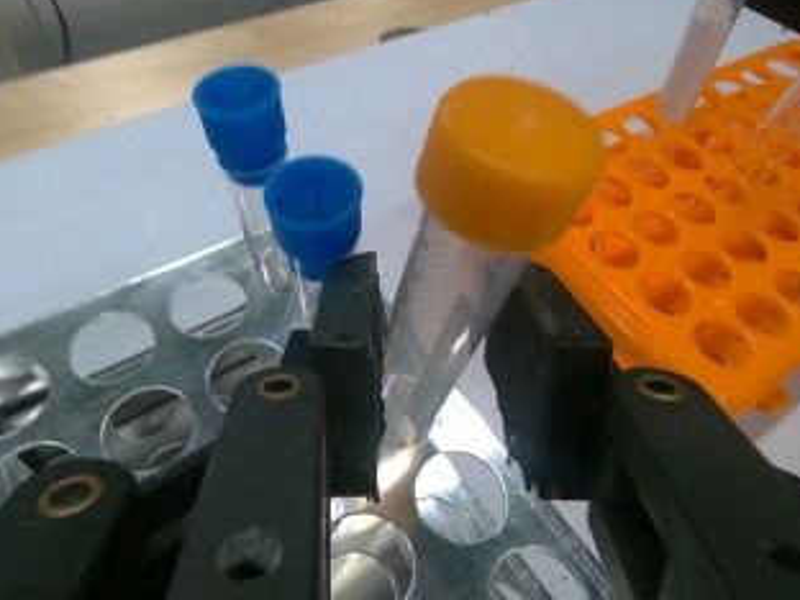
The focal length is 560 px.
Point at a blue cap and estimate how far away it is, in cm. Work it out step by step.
Location: (314, 188)
Endpoints: (312, 157), (312, 278)
Size in pixels = 278 - 157 = 121 px
Real size ~ 1.8 cm
Depth = focal length * real size / size in pixels = 560 * 1.8 / 121 = 8.3 cm
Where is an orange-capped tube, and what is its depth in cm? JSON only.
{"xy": [511, 160], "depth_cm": 5.7}
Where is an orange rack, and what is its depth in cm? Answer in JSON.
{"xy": [691, 273], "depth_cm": 19.8}
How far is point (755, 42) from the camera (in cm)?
39.6
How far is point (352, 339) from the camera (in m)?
0.07
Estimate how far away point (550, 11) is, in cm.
40.6
